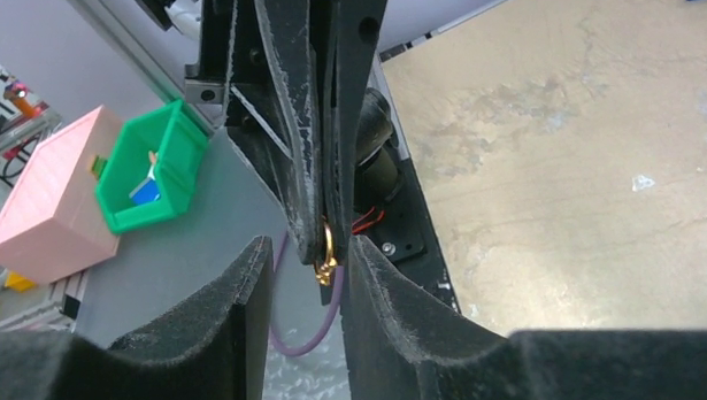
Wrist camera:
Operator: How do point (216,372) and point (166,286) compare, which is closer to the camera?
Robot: point (216,372)
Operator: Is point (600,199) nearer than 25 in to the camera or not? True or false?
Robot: True
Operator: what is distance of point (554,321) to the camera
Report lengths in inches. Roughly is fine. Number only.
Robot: 16
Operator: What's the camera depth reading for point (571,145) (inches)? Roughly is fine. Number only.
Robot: 19
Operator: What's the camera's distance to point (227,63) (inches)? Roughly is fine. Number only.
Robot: 8
